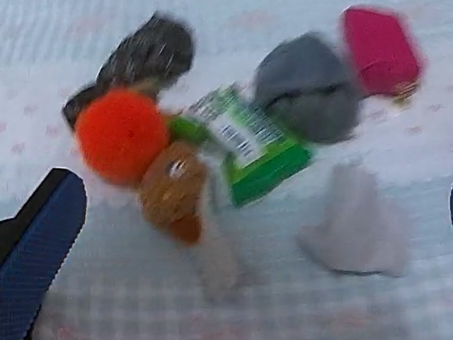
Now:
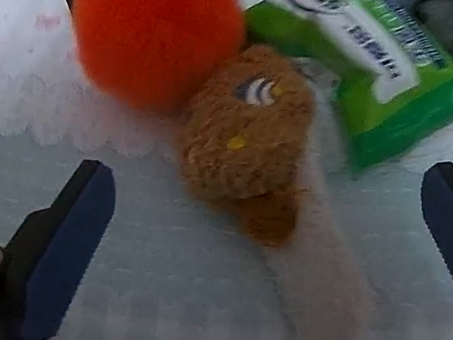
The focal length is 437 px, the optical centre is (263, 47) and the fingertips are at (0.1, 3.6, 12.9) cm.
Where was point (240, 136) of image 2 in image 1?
[168, 192]
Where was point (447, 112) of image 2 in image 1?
[290, 166]
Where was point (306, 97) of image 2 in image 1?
[201, 168]
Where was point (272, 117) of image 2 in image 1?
[182, 181]
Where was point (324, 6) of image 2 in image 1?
[209, 117]
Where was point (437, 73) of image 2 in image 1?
[278, 146]
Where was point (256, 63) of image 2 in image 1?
[175, 152]
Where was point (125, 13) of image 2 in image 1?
[106, 136]
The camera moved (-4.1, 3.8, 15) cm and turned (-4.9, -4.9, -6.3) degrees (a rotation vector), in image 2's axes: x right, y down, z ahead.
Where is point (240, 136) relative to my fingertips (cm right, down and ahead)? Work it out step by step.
Same point in image 1: (168, 192)
Lens distortion: too large to triangulate
Depth ≈ 13.8 cm
Right of the camera = (x − centre x) × depth / focal length = (240 − 263) × 13.8 / 437 = -0.7 cm
Down from the camera = (y − centre y) × depth / focal length = (136 − 47) × 13.8 / 437 = 2.8 cm
Offset = (right, down, depth) − fingertips = (-0.7, 2.8, 13.8) − (0.1, 3.6, 12.9) = (-0.8, -0.8, 0.9) cm
Between the fingers? maybe
